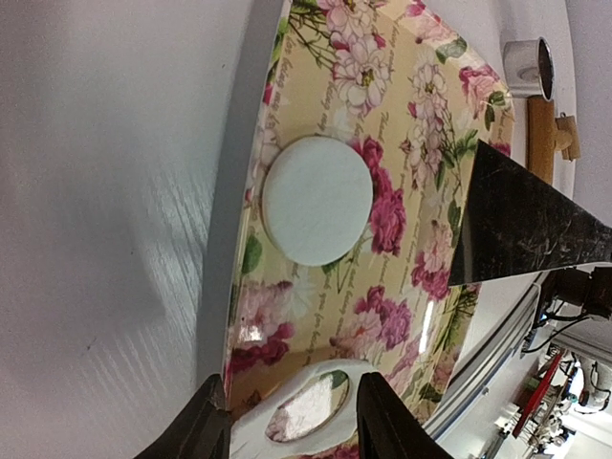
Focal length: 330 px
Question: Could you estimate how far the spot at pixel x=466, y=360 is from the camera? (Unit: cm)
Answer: about 30.1 cm

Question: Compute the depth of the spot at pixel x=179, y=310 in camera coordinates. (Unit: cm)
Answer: about 11.7 cm

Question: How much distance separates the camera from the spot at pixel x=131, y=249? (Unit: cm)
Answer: about 10.3 cm

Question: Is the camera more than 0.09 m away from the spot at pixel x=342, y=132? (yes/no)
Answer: yes

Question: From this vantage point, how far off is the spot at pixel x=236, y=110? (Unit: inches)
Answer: about 4.5 in

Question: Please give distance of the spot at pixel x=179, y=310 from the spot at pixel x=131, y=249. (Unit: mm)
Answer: about 31 mm

